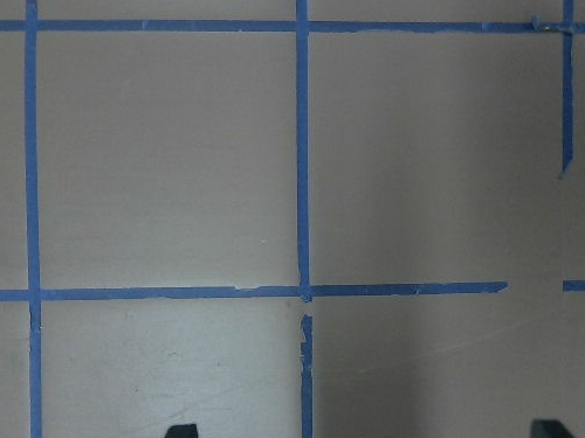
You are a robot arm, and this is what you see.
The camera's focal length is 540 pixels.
| the surface at [282, 21] z distance from camera | 50 centimetres |
| estimated 3D distance, the surface at [42, 160] to the surface at [282, 21] | 25 centimetres |
| point-to-point distance the surface at [462, 255]–the surface at [53, 181] | 37 centimetres |
| sensor-to-surface at [56, 106] distance | 50 centimetres |
